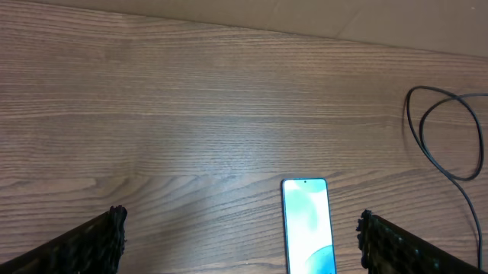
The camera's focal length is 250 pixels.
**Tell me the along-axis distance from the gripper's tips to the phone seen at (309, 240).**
19.1 cm

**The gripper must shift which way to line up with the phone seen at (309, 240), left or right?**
right

